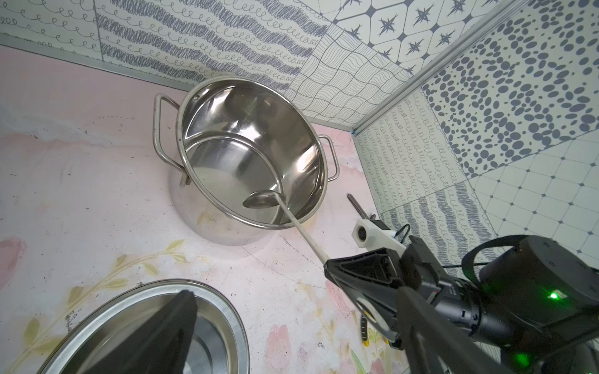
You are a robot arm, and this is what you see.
TCP lateral offset to the thin handle at (333,178) = right by 76 millimetres
forward distance from the fingertips along the tool axis to the thin handle at (333,178) = 315 millimetres
